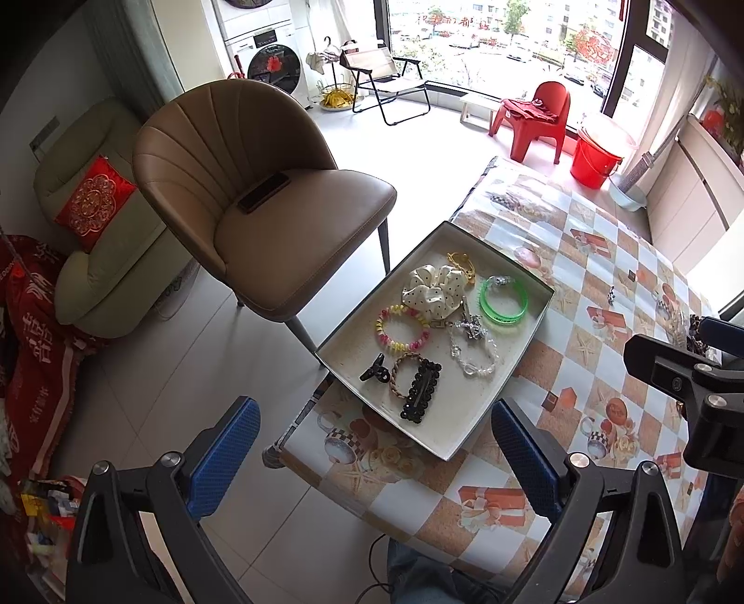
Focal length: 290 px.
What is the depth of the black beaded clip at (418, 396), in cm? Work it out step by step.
Actual span ≈ 7.9 cm
Edges: (410, 420), (432, 362)
Span in the image = sqrt((432 - 410)^2 + (420 - 362)^2) = 62 px
Distance from the camera = focal length * actual span / span in the image = 290 * 7.9 / 62 = 37.0 cm
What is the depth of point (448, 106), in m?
1.780
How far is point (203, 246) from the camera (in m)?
0.578
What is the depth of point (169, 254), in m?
0.970
